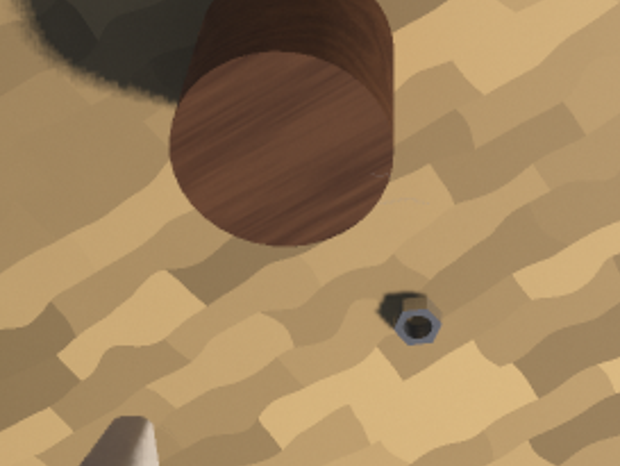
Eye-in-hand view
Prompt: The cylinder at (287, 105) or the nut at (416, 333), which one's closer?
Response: cylinder

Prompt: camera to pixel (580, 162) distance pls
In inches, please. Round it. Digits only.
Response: 11

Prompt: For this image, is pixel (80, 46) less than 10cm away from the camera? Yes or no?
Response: no

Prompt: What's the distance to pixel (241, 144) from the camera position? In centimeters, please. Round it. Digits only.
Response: 24

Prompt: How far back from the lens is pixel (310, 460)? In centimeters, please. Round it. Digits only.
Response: 34

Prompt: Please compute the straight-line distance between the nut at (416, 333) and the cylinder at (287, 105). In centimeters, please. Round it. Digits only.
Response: 9

